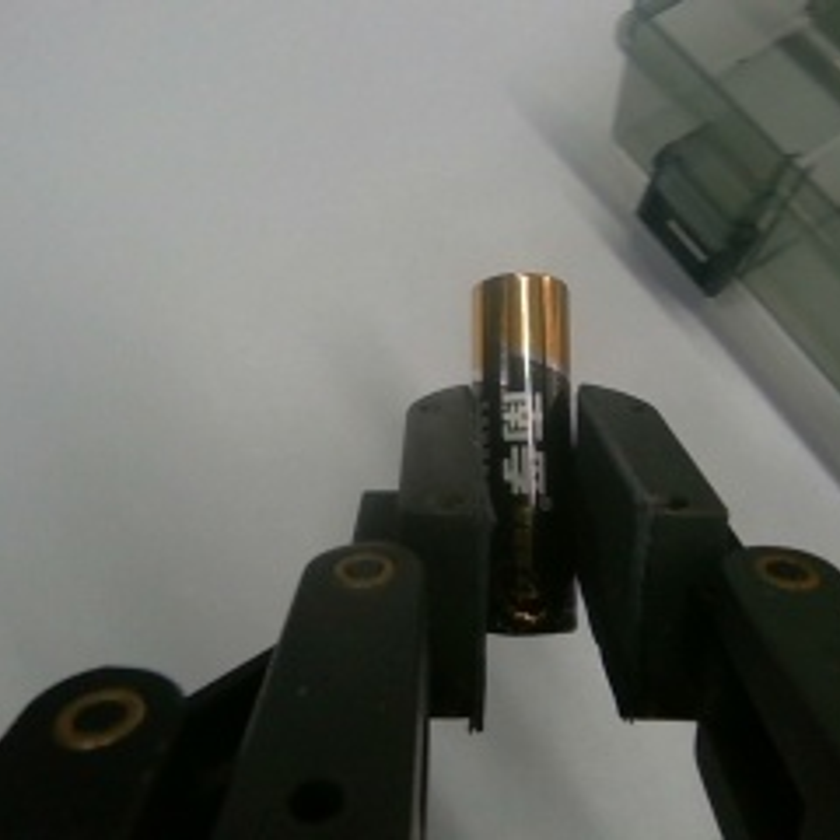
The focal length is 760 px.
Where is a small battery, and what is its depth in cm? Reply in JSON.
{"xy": [523, 397], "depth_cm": 9.5}
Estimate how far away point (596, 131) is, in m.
0.191
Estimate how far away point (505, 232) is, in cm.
18.3
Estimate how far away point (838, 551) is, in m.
0.156
